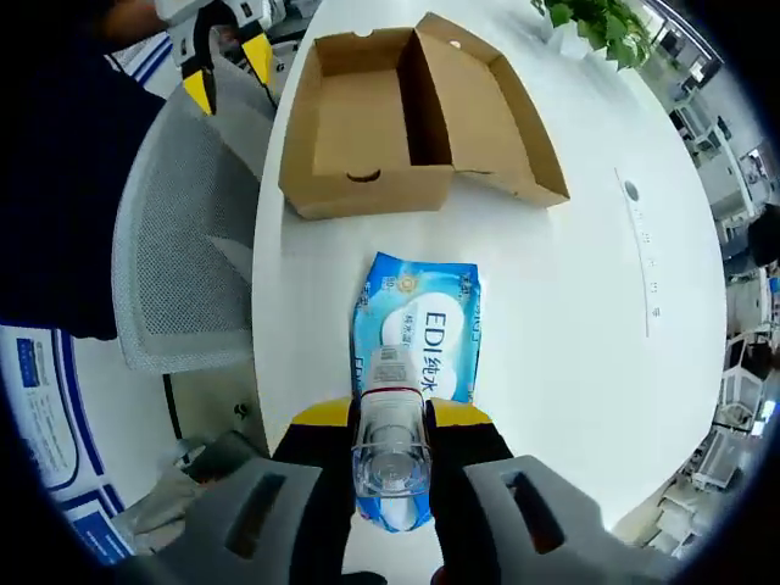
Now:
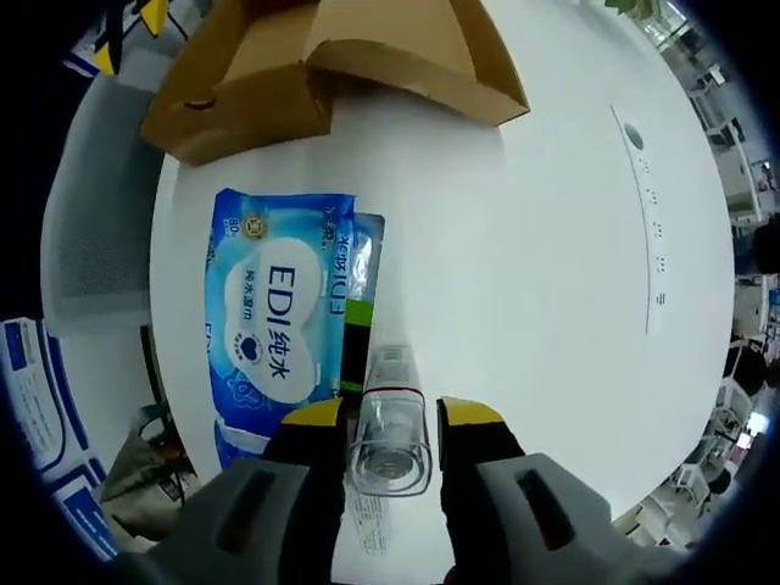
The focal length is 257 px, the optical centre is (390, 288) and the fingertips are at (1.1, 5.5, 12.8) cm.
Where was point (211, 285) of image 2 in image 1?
[361, 327]
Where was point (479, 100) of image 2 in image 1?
[545, 198]
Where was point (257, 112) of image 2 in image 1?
[400, 192]
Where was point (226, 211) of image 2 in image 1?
[383, 271]
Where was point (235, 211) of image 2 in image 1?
[392, 271]
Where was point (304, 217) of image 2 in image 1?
[446, 278]
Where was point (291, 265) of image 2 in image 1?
[443, 311]
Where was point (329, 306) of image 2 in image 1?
[471, 337]
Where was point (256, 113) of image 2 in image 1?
[399, 193]
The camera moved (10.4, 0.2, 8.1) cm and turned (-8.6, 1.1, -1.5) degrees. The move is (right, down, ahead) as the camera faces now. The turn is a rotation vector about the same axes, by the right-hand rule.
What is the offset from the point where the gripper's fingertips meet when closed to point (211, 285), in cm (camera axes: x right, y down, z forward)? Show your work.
Same point in image 1: (361, 327)
Lens distortion: too large to triangulate
Depth ≈ 15.8 cm
Right of the camera ≈ -13.4 cm
Down from the camera ≈ -0.2 cm
Offset = (right, down, depth) - fingertips = (-13.4, -0.2, 15.8) - (1.1, 5.5, 12.8) = (-14.5, -5.7, 3.0) cm
If I closed now, would that point be between the fingertips? no
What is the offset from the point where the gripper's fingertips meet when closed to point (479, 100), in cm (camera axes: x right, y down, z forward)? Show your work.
Same point in image 1: (545, 198)
Lens distortion: too large to triangulate
Depth ≈ 13.4 cm
Right of the camera ≈ 6.1 cm
Down from the camera ≈ -12.9 cm
Offset = (right, down, depth) - fingertips = (6.1, -12.9, 13.4) - (1.1, 5.5, 12.8) = (5.0, -18.4, 0.6) cm
If I closed now, would that point be between the fingertips? no
